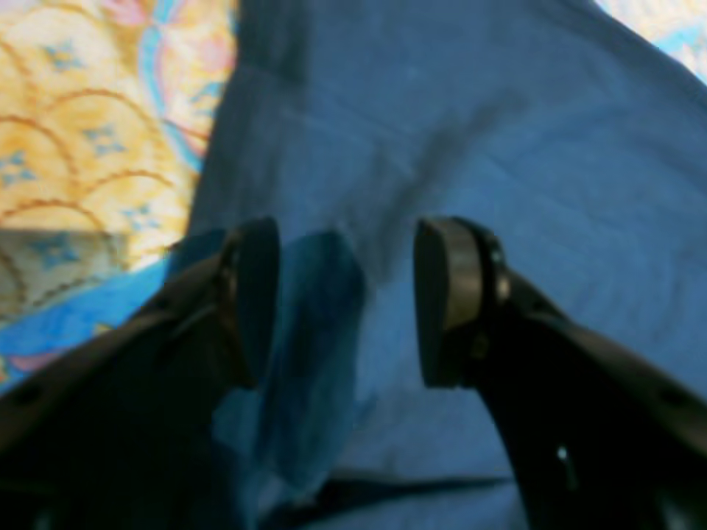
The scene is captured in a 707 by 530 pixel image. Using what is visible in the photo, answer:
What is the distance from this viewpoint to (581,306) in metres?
0.195

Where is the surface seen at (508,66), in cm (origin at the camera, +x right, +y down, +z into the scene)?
(7.5, -9.6, 19.1)

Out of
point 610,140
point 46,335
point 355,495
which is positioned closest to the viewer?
point 46,335

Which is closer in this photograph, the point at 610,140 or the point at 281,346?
the point at 281,346

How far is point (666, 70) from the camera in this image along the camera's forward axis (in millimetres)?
231

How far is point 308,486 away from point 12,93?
6.65 inches

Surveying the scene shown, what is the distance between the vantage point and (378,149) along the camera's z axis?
159 millimetres

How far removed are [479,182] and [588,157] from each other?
85 mm

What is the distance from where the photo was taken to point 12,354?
0.428 feet

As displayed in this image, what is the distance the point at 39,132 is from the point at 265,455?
135 mm

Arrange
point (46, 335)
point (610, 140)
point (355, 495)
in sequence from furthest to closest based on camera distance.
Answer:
point (610, 140)
point (355, 495)
point (46, 335)

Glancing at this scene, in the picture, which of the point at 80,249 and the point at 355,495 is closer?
the point at 80,249

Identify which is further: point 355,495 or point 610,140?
point 610,140

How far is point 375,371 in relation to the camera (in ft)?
0.515

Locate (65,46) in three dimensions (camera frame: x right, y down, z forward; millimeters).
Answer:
(-96, -73, 134)

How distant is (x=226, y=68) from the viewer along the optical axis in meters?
0.152

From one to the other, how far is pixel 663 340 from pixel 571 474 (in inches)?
7.94

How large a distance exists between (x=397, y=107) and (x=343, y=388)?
114 mm

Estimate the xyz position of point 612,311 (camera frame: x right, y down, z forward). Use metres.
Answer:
(0.133, 0.024, 0.202)

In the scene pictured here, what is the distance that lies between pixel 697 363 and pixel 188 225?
0.918ft

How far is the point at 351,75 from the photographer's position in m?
0.162

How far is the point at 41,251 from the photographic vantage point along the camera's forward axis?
0.133m

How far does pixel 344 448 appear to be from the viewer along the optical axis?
155mm
